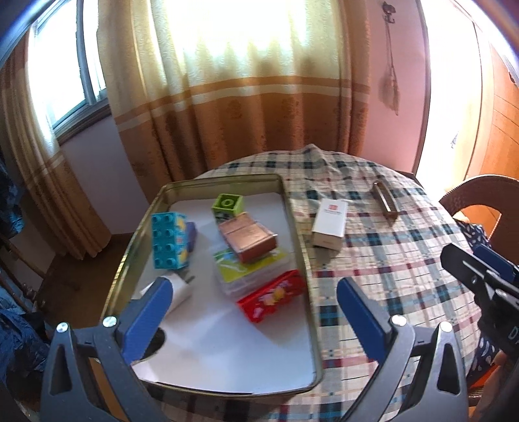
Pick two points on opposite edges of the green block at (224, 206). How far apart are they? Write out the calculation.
Physical span ≈ 4.2 cm
Edges: (212, 211), (243, 199)
Span in pixels = √((243 − 212)² + (211 − 199)²) = 33 px
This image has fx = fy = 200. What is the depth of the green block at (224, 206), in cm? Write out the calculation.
Distance from the camera = focal length × physical span ÷ span in pixels = 200 × 4.2 ÷ 33 = 25.5 cm
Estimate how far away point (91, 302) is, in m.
0.802
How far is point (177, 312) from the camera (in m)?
0.186
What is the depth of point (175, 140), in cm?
66.1
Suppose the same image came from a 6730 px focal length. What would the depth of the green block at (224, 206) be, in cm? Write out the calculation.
Distance from the camera = focal length × physical span ÷ span in pixels = 6730 × 4.2 ÷ 33 = 856.5 cm
